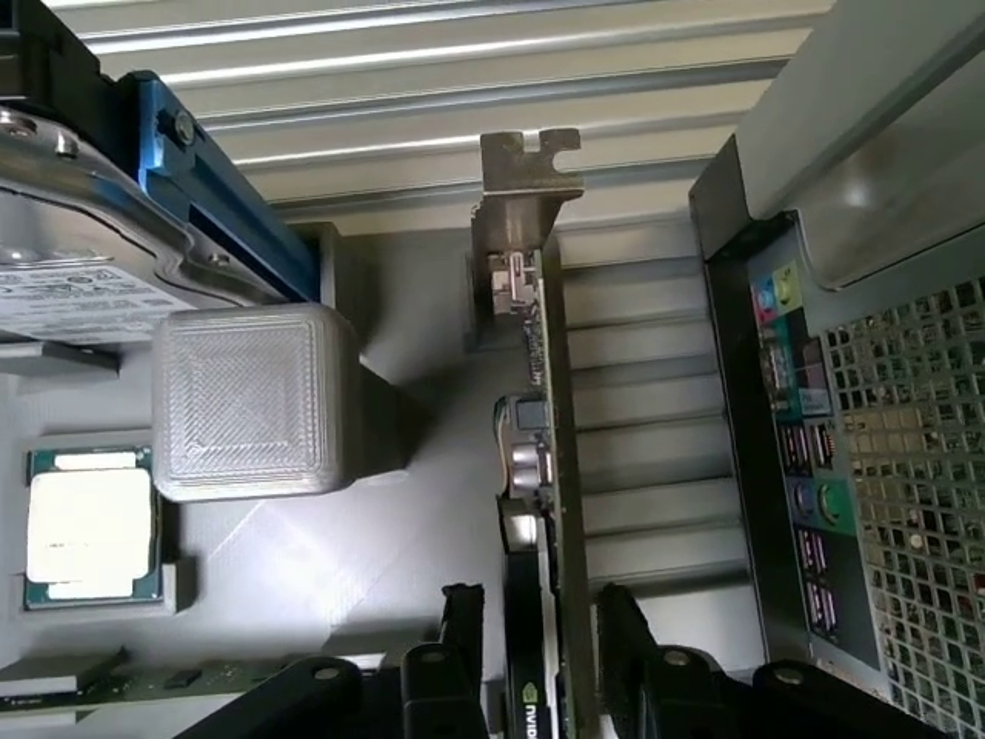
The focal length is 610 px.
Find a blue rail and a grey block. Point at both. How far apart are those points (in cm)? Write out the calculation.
Blue rail: pixel (223, 188), depth: about 13.2 cm
Grey block: pixel (253, 401), depth: about 8.7 cm
Gap in the image plane: about 5.1 cm
Depth gap = 13.2 - 8.7 = 4.5 cm
Total distance = sqrt(gap in the image plane^2 + depth gap^2) = sqrt(5.1^2 + 4.5^2) = 6.8 cm
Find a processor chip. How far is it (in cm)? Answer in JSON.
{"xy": [90, 524], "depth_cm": 20.6}
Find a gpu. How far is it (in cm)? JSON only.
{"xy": [542, 416], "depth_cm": 15.3}
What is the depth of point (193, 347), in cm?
8.8
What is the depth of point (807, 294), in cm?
18.5
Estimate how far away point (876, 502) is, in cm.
16.3
